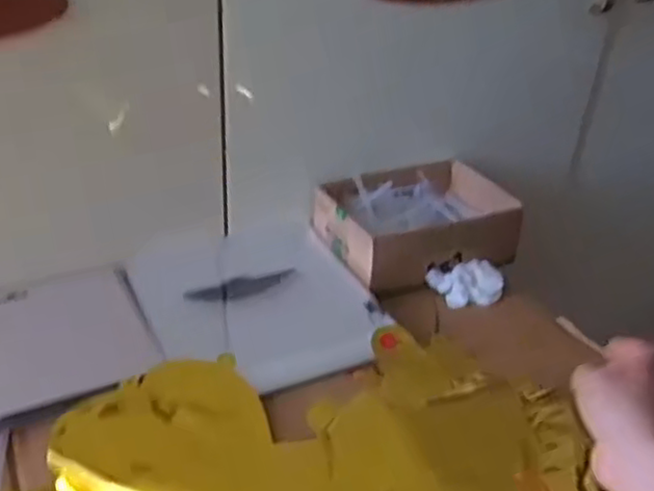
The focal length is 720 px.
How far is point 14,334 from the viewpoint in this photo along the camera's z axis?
2.207 ft

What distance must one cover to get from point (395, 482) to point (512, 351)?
11.96 inches

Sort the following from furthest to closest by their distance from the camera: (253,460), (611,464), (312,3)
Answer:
(312,3) → (253,460) → (611,464)

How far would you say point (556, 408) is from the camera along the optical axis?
540 millimetres

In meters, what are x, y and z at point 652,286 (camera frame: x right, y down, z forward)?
(0.523, 0.066, 1.202)

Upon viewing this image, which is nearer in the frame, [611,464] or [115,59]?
[611,464]

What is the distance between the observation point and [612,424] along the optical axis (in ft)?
1.531

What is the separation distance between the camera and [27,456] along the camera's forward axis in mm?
531

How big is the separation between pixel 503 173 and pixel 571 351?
37.3 cm

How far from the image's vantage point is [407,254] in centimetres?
72.0

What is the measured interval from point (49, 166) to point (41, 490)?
0.317 meters

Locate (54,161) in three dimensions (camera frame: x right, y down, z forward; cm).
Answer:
(-26.5, -8.2, 69.2)

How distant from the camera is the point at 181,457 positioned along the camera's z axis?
0.515m

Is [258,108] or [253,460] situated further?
[258,108]

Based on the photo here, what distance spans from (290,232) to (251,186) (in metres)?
0.065

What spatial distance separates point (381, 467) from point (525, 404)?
144 mm

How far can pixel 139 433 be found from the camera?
0.527 meters

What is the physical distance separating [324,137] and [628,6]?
401 mm

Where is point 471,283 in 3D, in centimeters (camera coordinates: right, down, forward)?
(14.3, 3.8, 73.1)

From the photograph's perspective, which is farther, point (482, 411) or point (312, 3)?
point (312, 3)

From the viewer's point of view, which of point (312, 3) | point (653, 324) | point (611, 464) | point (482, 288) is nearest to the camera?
point (611, 464)

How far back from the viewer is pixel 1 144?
2.196 ft

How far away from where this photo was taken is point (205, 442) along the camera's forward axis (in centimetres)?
52.3
